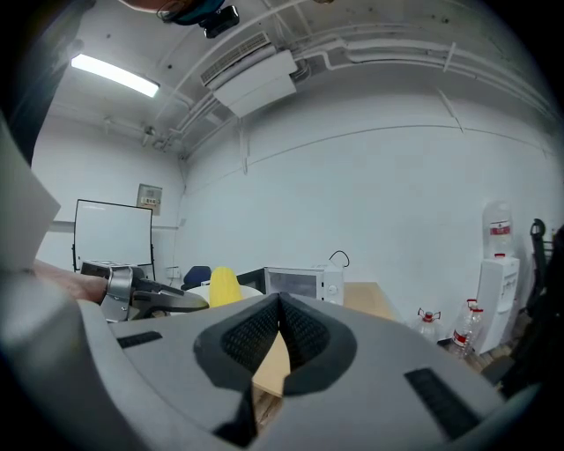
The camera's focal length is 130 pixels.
[request] Which of the spot at pixel [315, 182] and the spot at pixel [249, 277] is the camera farther from?
[reply] the spot at pixel [315, 182]
[request] Is the spot at pixel [331, 257] less than 80 inches from the camera?
[reply] yes
[request] I need to know which is nearer the camera, the spot at pixel [205, 189] or the spot at pixel [403, 178].
[reply] the spot at pixel [403, 178]
[request] Is the spot at pixel [217, 126] further away from the camera than the spot at pixel [311, 208]?
[reply] yes
